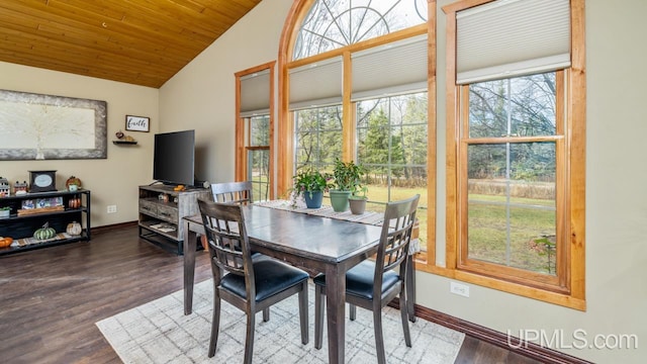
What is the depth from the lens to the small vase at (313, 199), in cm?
255.5
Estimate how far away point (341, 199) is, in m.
2.412
